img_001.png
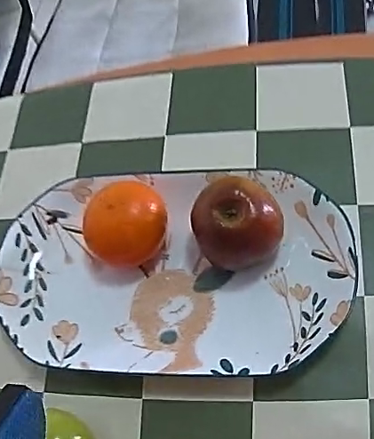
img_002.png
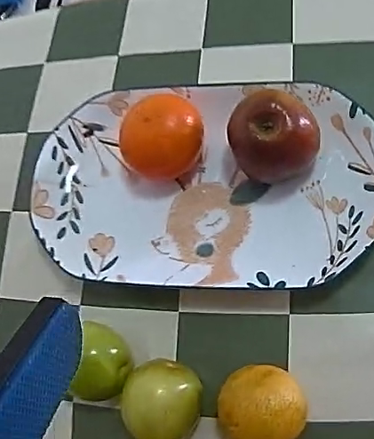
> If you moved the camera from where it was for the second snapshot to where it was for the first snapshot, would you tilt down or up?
Up
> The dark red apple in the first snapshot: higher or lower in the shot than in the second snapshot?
Lower
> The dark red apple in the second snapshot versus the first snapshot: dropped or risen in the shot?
Risen
